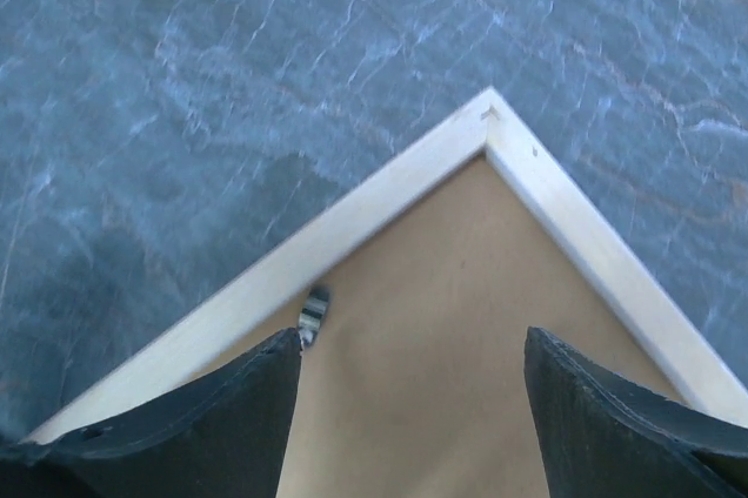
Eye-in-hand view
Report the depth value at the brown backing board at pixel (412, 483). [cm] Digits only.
18.2
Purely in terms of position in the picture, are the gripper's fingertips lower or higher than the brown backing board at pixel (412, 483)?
higher
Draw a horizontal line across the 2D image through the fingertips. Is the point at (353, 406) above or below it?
below
